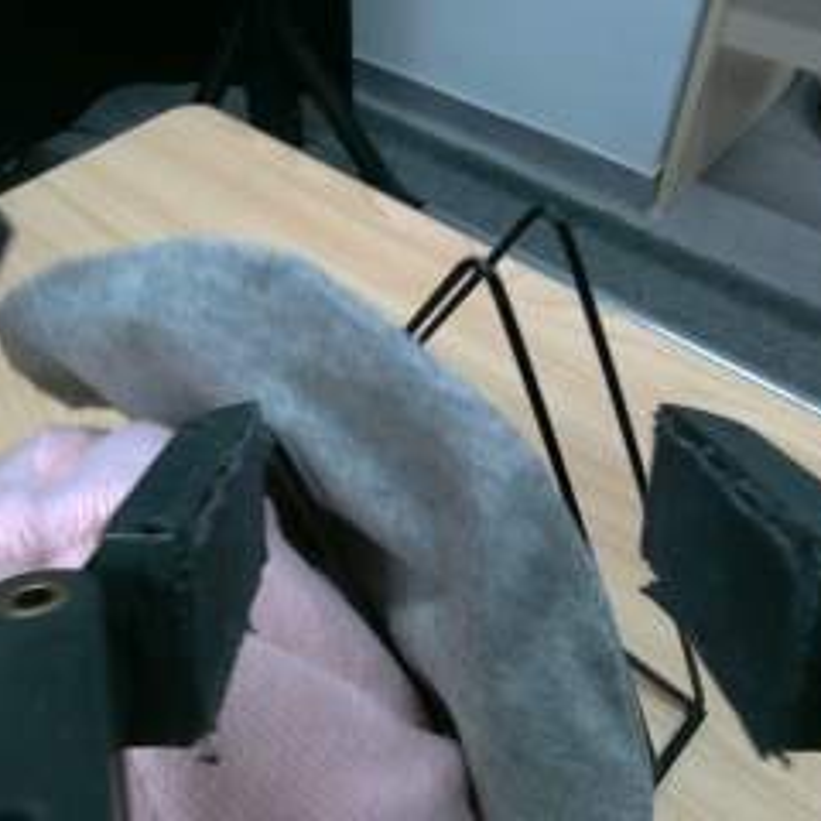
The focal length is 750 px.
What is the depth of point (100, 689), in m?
0.055
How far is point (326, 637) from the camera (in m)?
0.129
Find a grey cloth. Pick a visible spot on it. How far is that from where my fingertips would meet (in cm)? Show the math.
Where the fingertips would meet: at (450, 453), depth ≈ 11.2 cm
Grey cloth: at (172, 330), depth ≈ 14.4 cm
Ahead = object depth - fingertip depth = 14.4 - 11.2 = 3.2 cm
Right of the fingertips ≈ -5.1 cm
Down from the fingertips ≈ -2.2 cm
Distance = sqrt(ahead^2 + right^2 + down^2) = sqrt(3.2^2 + (-5.1)^2 + (-2.2)^2) = 6.4 cm
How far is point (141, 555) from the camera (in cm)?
6.7
